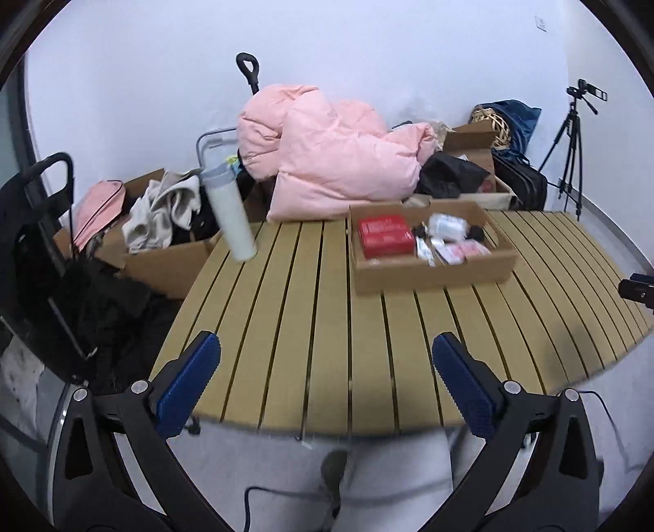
* **the red box located at column 384, row 235 range from camera:** 0.483 metres
* **the white pack located at column 448, row 225 distance from lens:** 0.470 metres
* **3D distance between the slatted wooden table located at column 311, row 327 and the white tumbler located at column 231, row 215:** 0.274 metres
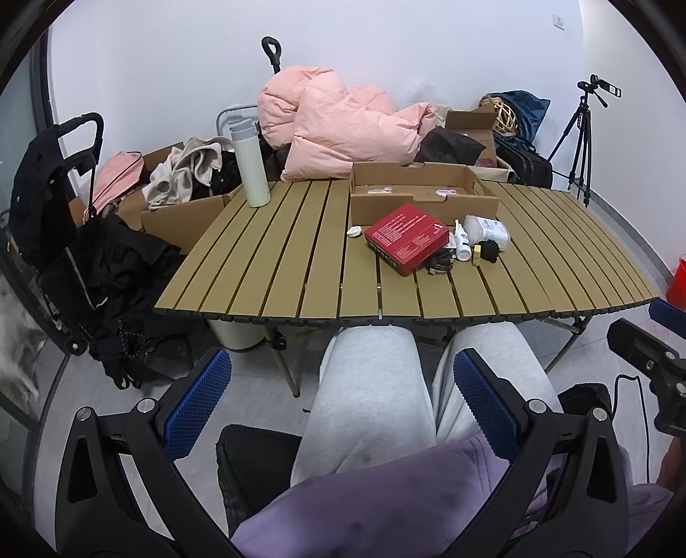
* **the slatted table located at column 300, row 266 range from camera:** 0.444 metres
* **the white packet located at column 489, row 229 distance from lens:** 0.416 metres
* **3D distance between the white tumbler located at column 251, row 165 and the slatted table located at column 300, row 266:** 0.310 metres
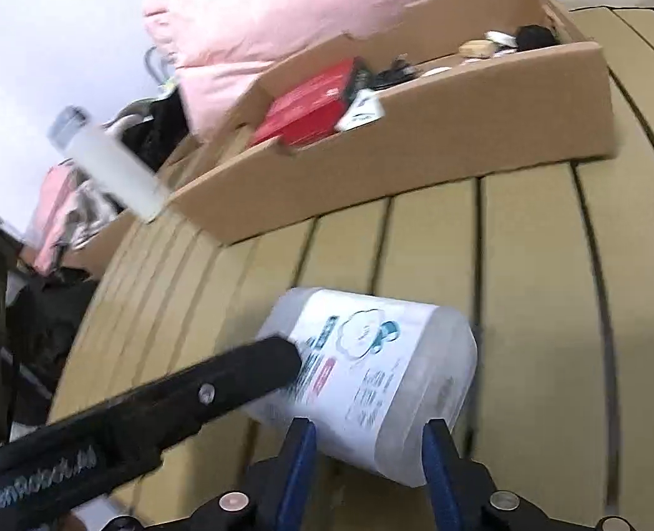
* **the surface at column 105, row 144 range from camera:** 0.455 metres
* **the surface at column 241, row 467 distance from lens:** 0.181 metres
* **3D distance between the surface at column 105, row 144 and the surface at column 329, row 475:** 0.512 metres
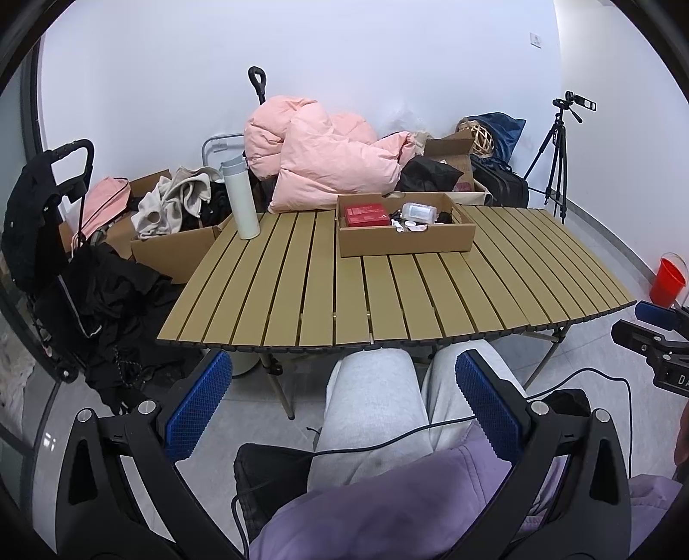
* **the white thermos located at column 240, row 197 range from camera:** 0.604 metres
* **the shallow cardboard tray located at column 405, row 248 distance from lens:** 0.557 metres
* **3D distance between the white thermos located at column 240, row 197 and the slatted wooden table located at column 387, row 297:** 0.428 metres
